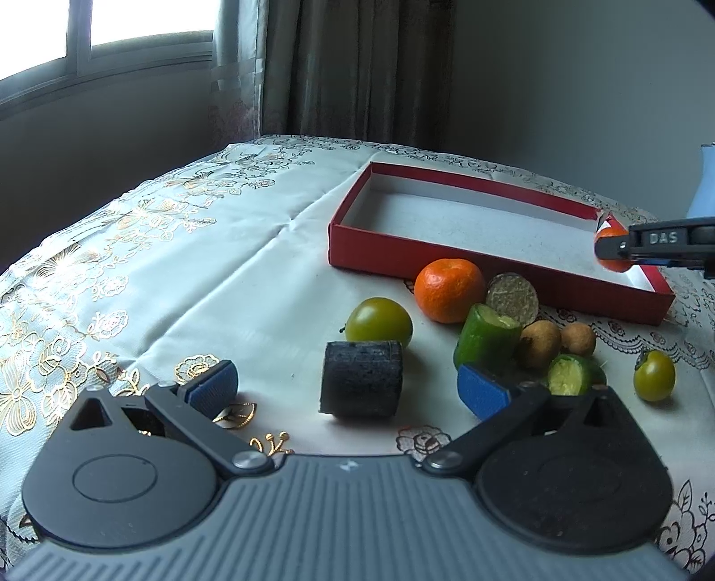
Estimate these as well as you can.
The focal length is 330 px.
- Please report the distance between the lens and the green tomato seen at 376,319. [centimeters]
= 16.8
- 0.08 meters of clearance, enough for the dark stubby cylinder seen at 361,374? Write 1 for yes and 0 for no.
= 1
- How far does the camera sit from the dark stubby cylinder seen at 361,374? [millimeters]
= 131
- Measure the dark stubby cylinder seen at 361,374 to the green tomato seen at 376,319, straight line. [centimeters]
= 4.2
